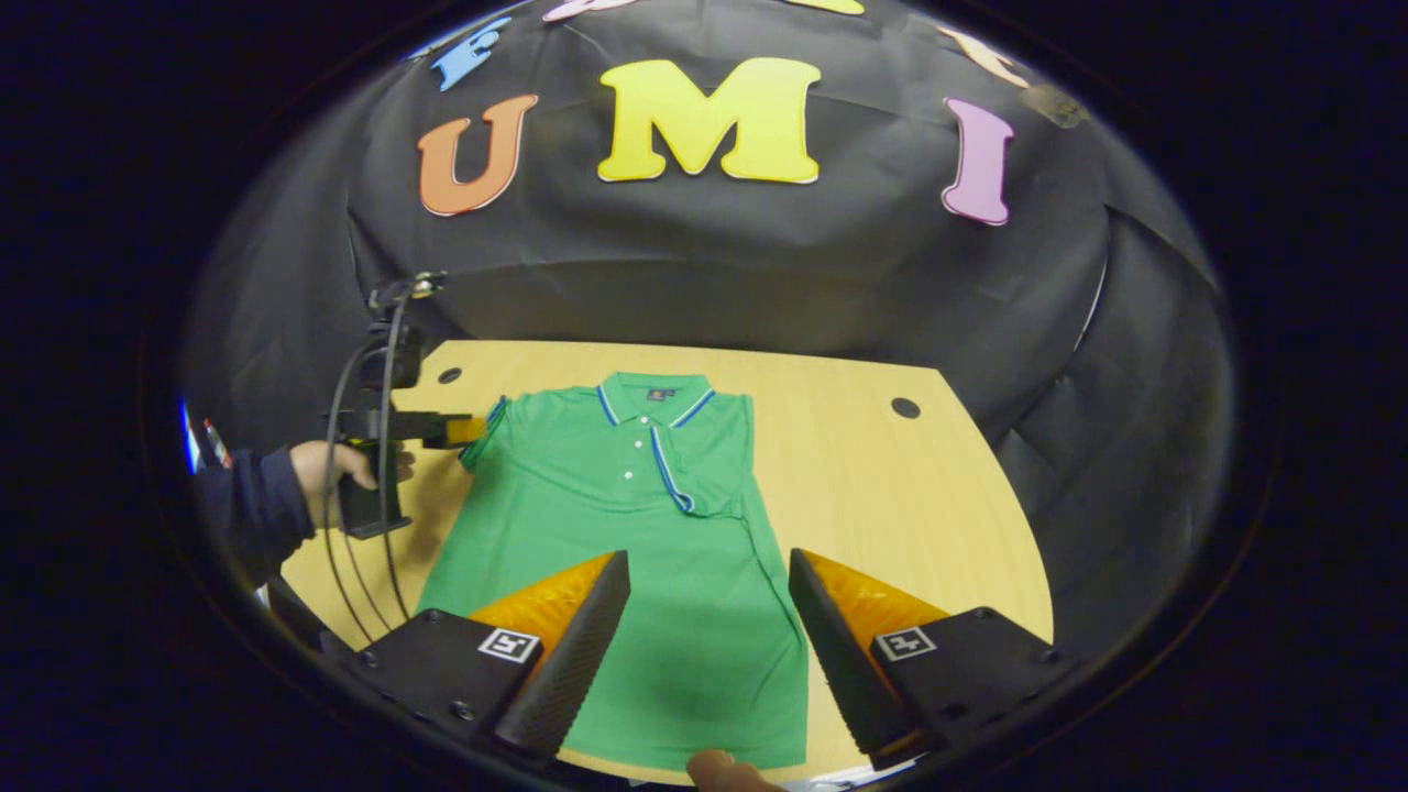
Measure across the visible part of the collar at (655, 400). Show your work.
Real size ≈ 16.6 cm
Edge pixels: (598, 398), (706, 402)
Size in the image = √((706 - 598)² + (402 - 398)²) = 108 px
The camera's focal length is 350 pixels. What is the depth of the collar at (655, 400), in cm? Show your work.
Depth = focal length · real size / size in the image = 350 · 16.6 / 108 = 53.8 cm
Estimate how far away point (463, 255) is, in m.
0.525
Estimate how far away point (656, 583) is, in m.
0.295
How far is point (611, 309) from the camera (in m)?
0.627
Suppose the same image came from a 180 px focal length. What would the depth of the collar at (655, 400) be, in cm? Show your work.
Depth = focal length · real size / size in the image = 180 · 16.6 / 108 = 27.7 cm
